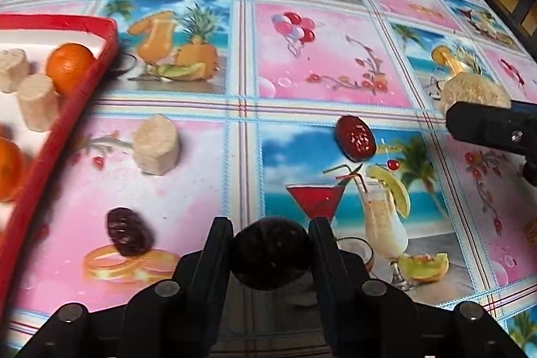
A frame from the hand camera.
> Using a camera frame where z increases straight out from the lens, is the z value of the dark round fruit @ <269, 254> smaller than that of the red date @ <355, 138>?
yes
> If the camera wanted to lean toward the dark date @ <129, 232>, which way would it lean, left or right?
left
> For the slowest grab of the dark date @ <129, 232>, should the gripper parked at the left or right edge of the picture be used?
right
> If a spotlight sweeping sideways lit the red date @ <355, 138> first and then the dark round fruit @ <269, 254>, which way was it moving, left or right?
left
